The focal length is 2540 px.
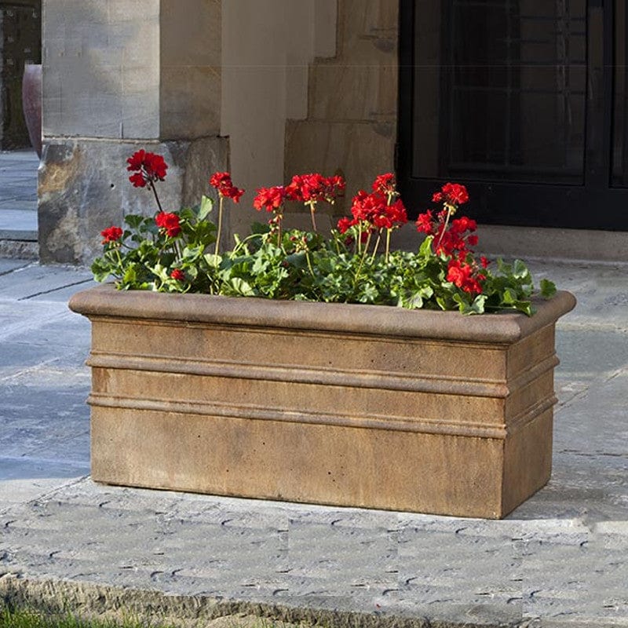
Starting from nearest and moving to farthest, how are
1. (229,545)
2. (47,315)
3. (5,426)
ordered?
1. (229,545)
2. (5,426)
3. (47,315)

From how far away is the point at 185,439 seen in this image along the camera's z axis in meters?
7.64

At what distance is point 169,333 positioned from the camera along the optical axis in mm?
7604

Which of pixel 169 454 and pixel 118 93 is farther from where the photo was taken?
pixel 118 93

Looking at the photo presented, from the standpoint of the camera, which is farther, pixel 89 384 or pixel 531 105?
pixel 531 105

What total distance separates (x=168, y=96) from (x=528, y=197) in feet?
9.47

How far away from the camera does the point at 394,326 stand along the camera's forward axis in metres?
7.13

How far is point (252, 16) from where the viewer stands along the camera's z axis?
16017 millimetres

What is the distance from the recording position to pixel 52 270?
14.8 metres

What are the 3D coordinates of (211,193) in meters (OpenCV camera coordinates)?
(-0.60, -0.71, 14.97)

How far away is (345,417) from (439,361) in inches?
13.8

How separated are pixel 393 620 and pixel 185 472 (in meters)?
1.75

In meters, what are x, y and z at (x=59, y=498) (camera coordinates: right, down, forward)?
(-0.76, 0.55, 7.60)

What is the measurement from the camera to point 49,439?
8.79 m

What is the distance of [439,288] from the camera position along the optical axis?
734cm

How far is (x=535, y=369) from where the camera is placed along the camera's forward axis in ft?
24.7

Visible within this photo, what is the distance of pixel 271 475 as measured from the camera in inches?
296

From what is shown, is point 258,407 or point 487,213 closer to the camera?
point 258,407

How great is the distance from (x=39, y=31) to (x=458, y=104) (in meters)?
17.1

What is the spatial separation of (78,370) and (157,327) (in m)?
3.07

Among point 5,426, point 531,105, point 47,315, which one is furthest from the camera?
point 531,105

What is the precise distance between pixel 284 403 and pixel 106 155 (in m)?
7.26

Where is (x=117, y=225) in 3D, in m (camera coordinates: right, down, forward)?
(-1.12, -0.50, 14.49)
